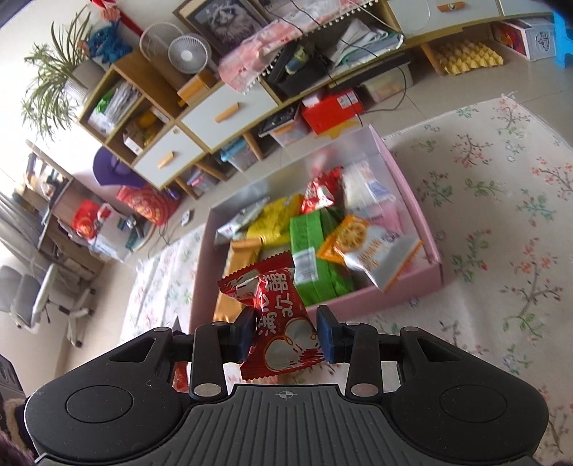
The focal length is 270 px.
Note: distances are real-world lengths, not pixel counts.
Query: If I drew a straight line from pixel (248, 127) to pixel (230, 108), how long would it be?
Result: 11 cm
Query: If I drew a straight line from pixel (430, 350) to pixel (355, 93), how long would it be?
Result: 100 cm
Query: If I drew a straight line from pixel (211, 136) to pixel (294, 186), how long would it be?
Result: 83 cm
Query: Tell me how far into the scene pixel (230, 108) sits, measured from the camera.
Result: 89 cm
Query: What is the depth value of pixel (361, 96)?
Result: 89 cm
